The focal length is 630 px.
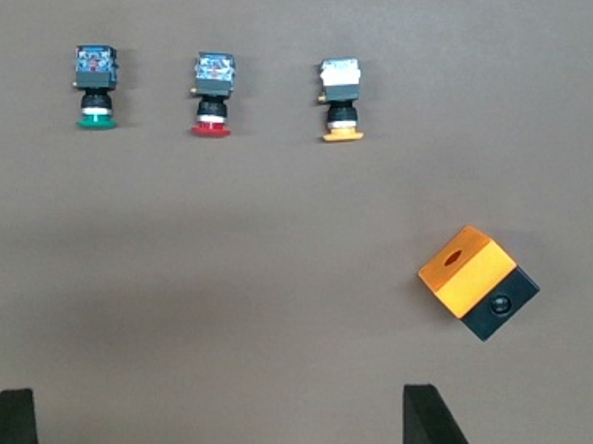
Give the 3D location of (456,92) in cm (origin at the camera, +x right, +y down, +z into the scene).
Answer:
(15.8, -12.9, 62.0)

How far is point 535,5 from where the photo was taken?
605mm

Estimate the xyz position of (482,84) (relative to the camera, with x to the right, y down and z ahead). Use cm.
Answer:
(18.3, -13.6, 61.9)

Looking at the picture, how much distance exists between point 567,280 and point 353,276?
21.9cm

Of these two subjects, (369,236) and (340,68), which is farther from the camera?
(369,236)

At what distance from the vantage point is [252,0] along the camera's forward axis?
1.959 ft

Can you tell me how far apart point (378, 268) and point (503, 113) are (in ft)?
0.651

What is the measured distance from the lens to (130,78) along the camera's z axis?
23.93 inches

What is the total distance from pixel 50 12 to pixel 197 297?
325mm

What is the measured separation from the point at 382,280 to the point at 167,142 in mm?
260

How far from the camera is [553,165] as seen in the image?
0.636m

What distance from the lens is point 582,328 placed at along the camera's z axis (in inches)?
26.37

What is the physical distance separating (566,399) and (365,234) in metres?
0.276

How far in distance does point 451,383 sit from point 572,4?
0.402 metres

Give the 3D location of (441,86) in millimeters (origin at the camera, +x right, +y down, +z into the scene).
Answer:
(144, -135, 618)

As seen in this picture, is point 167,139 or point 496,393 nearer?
point 167,139

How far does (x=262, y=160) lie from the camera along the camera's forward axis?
2.059 ft

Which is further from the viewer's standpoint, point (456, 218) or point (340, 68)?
point (456, 218)

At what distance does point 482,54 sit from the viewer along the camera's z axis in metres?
0.613

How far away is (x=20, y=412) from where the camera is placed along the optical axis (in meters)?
0.154

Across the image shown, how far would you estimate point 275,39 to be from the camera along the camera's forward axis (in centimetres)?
60.5
